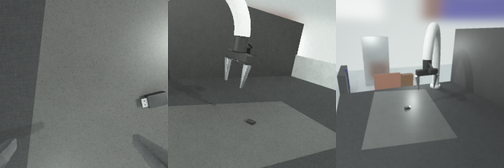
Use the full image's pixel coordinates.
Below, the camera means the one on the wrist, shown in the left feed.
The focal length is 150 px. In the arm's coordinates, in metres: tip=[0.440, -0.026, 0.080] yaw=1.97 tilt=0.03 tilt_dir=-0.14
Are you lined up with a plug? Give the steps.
Plug: at (154, 99)
Spot straight below the gripper: (74, 105)
Gap right in the image ≈ 0.123 m
Gap up in the image ≈ 0.009 m
Image right, in the arm's axes = (cos(yaw), sin(yaw)) = (cos(1.97), sin(1.97)) = (-0.389, 0.921)
Image up, in the arm's axes = (-sin(yaw), cos(yaw)) = (-0.921, -0.389)
Move = gap right × image right + gap up × image up = 0.123 × (-0.389, 0.921) + 0.009 × (-0.921, -0.389) = (-0.056, 0.110) m
Target = tip + move = (0.440, -0.026) + (-0.056, 0.110) = (0.384, 0.084) m
Distance to move = √((-0.056)² + 0.110²) = 0.123 m
Lined up (within 0.02 m)? 0.123 ≥ 0.02, so no
